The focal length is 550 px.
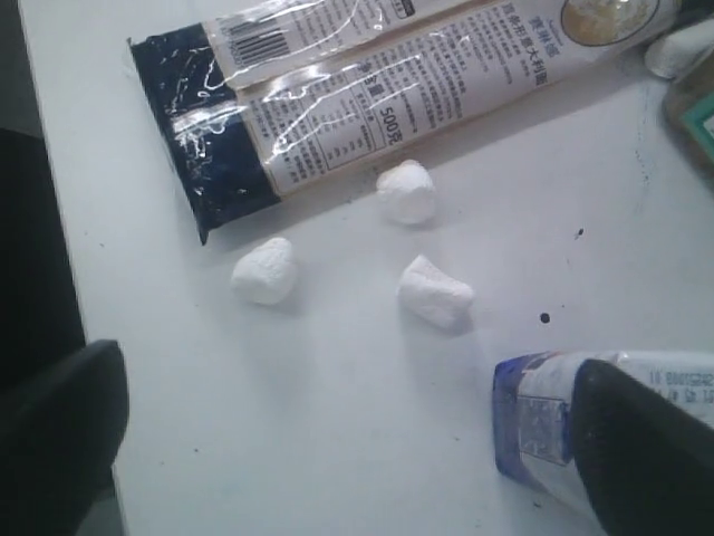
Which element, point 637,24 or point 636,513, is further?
point 637,24

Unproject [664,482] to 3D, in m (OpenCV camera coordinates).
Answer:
(0.050, 0.038, 0.090)

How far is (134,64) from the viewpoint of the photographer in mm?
254

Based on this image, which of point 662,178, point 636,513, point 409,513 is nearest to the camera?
point 636,513

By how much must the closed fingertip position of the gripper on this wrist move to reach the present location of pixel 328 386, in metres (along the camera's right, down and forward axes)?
(-0.011, 0.025, 0.103)

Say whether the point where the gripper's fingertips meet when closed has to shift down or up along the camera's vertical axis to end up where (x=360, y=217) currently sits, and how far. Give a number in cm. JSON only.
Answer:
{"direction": "up", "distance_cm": 4.4}

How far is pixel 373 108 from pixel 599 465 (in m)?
0.160

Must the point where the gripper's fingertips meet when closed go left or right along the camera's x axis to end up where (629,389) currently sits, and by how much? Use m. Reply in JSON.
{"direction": "right", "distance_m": 0.051}

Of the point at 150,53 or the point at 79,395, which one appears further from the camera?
the point at 150,53

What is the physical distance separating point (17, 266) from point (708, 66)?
304 millimetres

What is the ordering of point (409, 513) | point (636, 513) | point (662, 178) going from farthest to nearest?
point (662, 178) → point (409, 513) → point (636, 513)

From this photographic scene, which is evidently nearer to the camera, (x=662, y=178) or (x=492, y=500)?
(x=492, y=500)

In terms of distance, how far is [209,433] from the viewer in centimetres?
21.8

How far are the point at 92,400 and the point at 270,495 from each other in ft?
0.426

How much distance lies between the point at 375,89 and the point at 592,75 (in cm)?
11.1

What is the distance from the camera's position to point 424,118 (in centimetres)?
23.2

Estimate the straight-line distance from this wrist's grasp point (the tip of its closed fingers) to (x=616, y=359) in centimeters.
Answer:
6.8

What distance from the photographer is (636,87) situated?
0.862 ft

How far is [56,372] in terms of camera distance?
9.9 cm

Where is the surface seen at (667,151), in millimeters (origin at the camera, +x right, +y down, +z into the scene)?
(143, -43, 255)

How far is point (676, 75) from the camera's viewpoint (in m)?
0.260

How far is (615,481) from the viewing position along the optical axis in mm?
104

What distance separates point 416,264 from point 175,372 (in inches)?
4.26

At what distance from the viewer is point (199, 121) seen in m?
0.224

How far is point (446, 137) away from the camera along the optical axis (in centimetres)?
25.1

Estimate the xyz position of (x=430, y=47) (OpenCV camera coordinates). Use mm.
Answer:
(32, -85, 236)

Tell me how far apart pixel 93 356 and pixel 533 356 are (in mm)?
157
